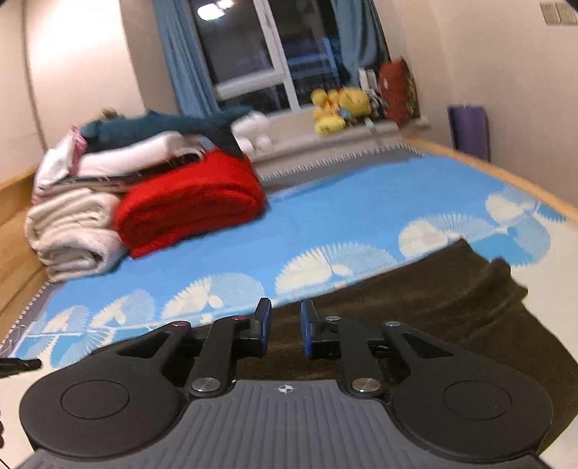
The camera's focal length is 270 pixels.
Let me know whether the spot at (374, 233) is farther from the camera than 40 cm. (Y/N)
Y
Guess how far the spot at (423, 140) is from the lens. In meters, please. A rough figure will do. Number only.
1.29
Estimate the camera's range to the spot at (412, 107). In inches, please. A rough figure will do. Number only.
50
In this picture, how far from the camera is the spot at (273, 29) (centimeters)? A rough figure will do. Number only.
176
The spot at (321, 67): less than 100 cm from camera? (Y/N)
N
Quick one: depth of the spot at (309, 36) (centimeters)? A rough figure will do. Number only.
181
